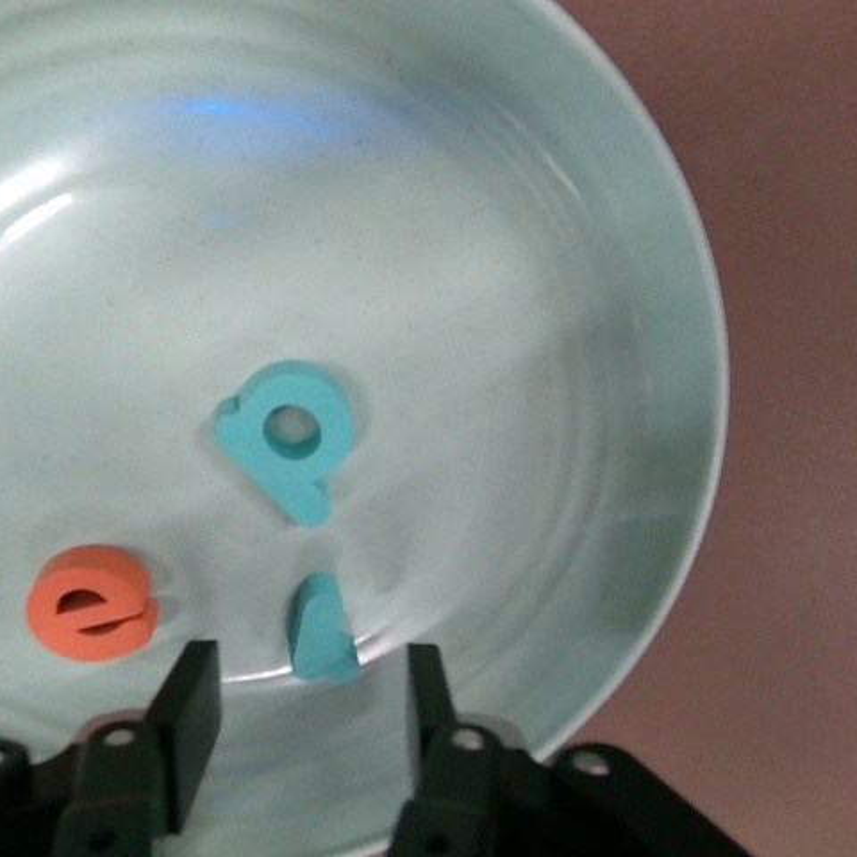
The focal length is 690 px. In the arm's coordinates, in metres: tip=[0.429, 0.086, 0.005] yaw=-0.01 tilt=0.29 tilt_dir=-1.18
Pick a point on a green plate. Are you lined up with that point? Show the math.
Green plate: pixel (643, 268)
Where the gripper would land: (316, 682)
Gap right in the picture ≈ 0.065 m
Gap up in the picture ≈ 0.096 m
Picture right, in the arm's axes = (cos(yaw), sin(yaw)) = (cos(-0.01), sin(-0.01)) = (1.000, -0.010)
Picture up, in the arm's axes = (-sin(yaw), cos(yaw)) = (0.010, 1.000)
Move = gap right × picture right + gap up × picture up = 0.065 × (1.000, -0.010) + 0.096 × (0.010, 1.000) = (0.066, 0.095) m
Goal = tip + move = (0.429, 0.086) + (0.066, 0.095) = (0.495, 0.181) m
Distance to move = √(0.066² + 0.095²) = 0.116 m
Lined up (within 0.02 m)? 0.116 ≥ 0.02, so no
